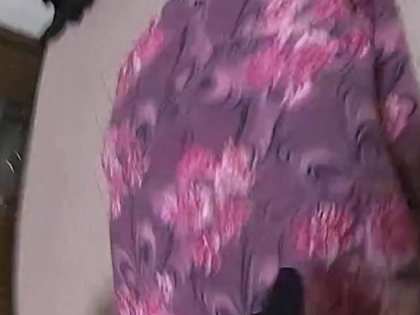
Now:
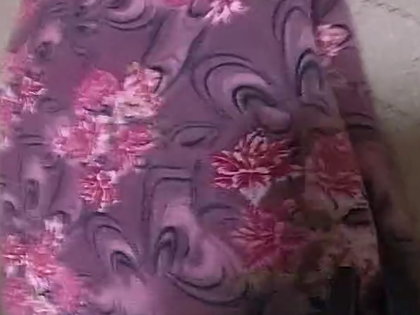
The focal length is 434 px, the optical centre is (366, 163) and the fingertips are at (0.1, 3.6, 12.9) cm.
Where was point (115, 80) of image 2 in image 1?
[213, 157]
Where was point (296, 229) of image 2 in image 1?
[360, 286]
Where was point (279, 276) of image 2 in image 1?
out of view
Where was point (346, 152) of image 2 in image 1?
[401, 217]
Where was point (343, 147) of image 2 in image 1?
[397, 212]
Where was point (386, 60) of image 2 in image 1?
out of view
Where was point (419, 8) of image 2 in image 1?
out of view
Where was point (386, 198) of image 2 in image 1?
out of view
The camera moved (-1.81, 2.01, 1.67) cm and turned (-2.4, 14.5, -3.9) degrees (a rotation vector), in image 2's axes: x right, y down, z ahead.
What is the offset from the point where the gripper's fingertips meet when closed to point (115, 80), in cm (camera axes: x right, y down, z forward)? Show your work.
In image 1: (213, 157)
Lens distortion: too large to triangulate
Estimated depth ~ 18.6 cm
Right of the camera ~ -12.4 cm
Down from the camera ~ -4.1 cm
Offset = (right, down, depth) - fingertips = (-12.4, -4.1, 18.6) - (0.1, 3.6, 12.9) = (-12.5, -7.7, 5.7) cm
Between the fingers? no
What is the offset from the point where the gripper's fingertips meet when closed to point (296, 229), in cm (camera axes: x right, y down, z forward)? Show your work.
In image 1: (360, 286)
Lens distortion: too large to triangulate
Estimated depth ~ 14.4 cm
Right of the camera = (x - centre x) * depth / focal length = (296 - 366) * 14.4 / 434 = -2.3 cm
Down from the camera = (y - centre y) * depth / focal length = (229 - 163) * 14.4 / 434 = 2.2 cm
Offset = (right, down, depth) - fingertips = (-2.3, 2.2, 14.4) - (0.1, 3.6, 12.9) = (-2.4, -1.4, 1.5) cm
Between the fingers? no
